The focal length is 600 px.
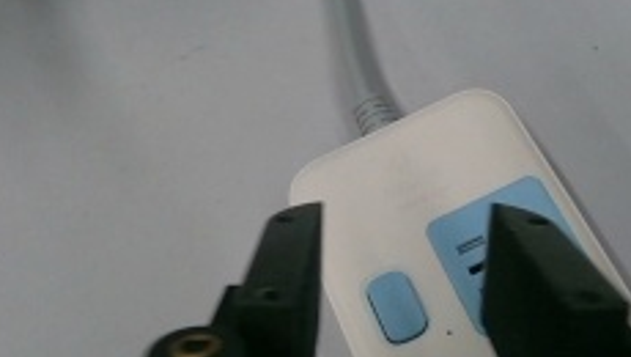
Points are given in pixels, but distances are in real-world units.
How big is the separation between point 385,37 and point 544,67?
0.058m

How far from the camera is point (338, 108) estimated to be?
21.7 centimetres

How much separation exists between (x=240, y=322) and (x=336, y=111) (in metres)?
0.148

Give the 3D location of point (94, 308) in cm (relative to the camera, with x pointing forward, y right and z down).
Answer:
(20.6, -7.5, 4.5)

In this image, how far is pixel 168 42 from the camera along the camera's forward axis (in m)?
0.246

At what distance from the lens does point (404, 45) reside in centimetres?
22.1

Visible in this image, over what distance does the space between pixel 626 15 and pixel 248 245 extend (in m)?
0.155

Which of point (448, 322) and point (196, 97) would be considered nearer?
point (448, 322)

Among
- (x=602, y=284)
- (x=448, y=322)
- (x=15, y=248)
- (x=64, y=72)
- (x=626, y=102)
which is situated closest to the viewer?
(x=602, y=284)

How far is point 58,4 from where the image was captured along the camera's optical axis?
10.51 inches

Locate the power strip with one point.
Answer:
(478, 330)

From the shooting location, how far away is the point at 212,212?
0.211m

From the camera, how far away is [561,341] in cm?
7.2

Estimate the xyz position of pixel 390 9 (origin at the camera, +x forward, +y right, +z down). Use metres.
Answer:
(0.229, 0.029, -0.064)

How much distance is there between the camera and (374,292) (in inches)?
6.18

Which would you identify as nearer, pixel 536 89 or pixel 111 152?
pixel 536 89

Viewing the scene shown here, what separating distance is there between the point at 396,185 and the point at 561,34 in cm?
9.2

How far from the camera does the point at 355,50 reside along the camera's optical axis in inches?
8.83
